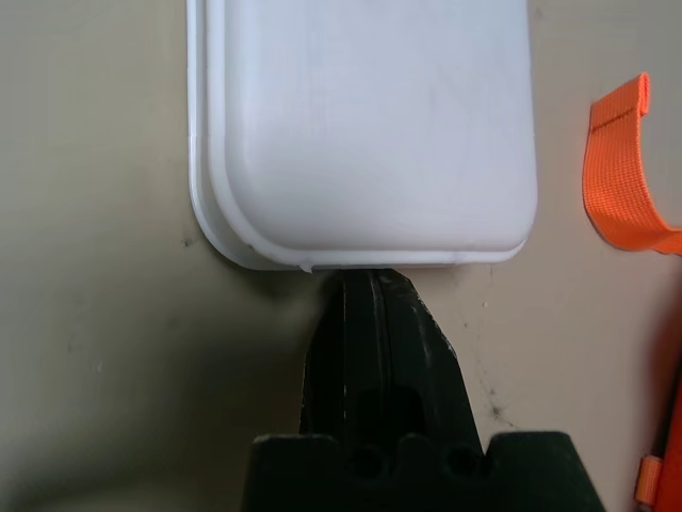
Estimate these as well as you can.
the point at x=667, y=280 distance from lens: 23 cm
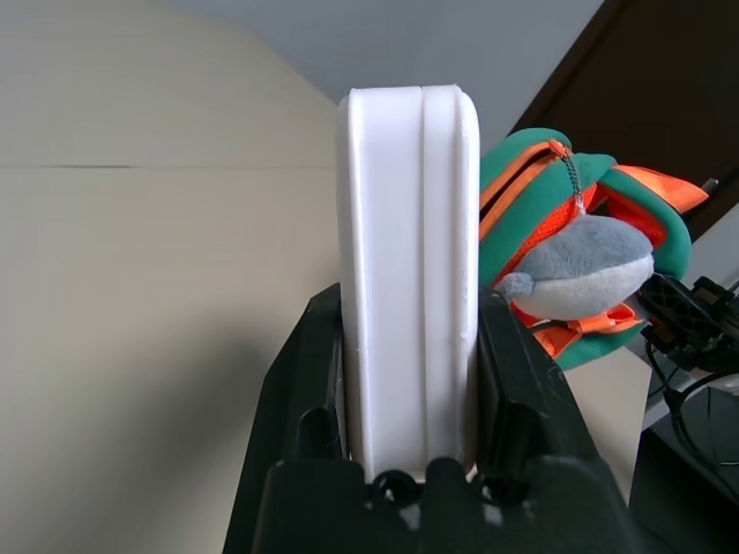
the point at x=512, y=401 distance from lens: 8 cm
